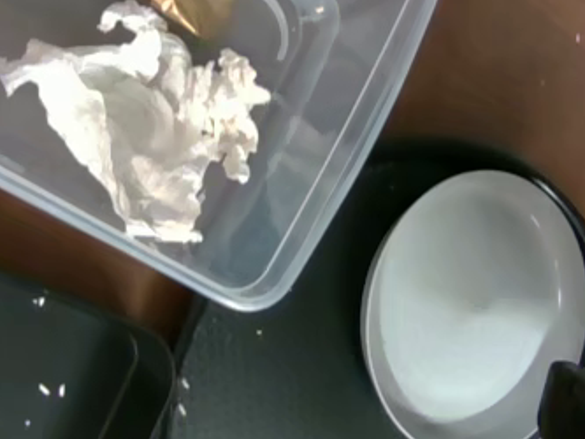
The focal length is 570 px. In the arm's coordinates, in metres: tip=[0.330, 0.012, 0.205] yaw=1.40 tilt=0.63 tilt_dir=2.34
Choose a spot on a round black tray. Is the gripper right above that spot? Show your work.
Round black tray: pixel (280, 438)
Where the gripper would land: (100, 274)
Error right in the picture: about 0.103 m
Error up in the picture: about -0.099 m
Picture right, in the arm's axes = (cos(yaw), sin(yaw)) = (cos(1.40), sin(1.40)) = (0.170, 0.985)
Picture up, in the arm's axes = (-sin(yaw), cos(yaw)) = (-0.985, 0.170)
Move = error right * picture right + error up * picture up = 0.103 * (0.170, 0.985) + (-0.099) * (-0.985, 0.170) = (0.115, 0.085) m
Goal = tip + move = (0.330, 0.012) + (0.115, 0.085) = (0.445, 0.097) m
Distance to move = sqrt(0.115^2 + 0.085^2) = 0.143 m
Lined up (within 0.02 m)? 0.143 >= 0.02, so no
